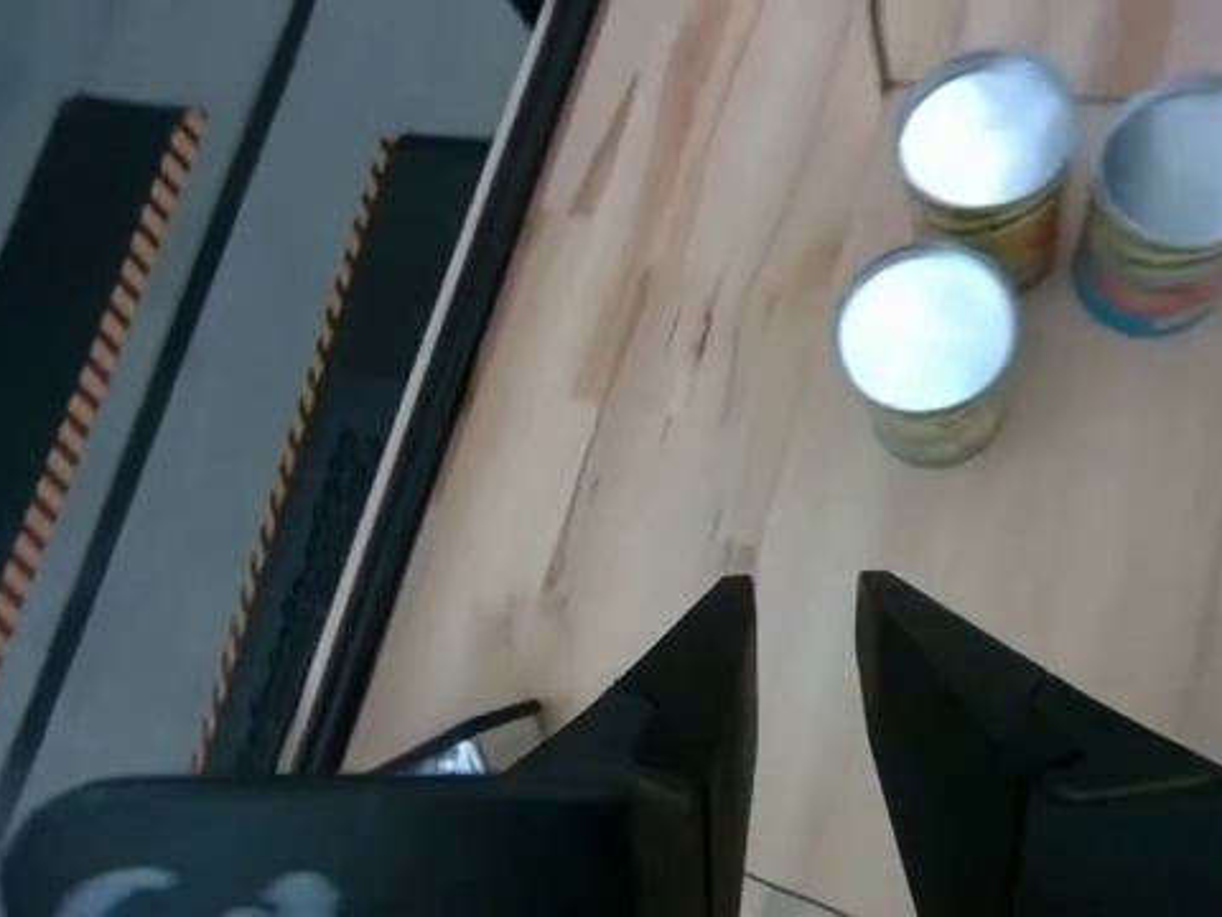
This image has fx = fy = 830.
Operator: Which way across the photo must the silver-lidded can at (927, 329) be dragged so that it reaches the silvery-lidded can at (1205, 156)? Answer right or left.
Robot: right
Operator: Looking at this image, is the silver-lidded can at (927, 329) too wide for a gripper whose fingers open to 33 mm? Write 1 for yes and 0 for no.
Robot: 1
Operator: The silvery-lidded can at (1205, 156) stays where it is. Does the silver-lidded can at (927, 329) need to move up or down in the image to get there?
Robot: up
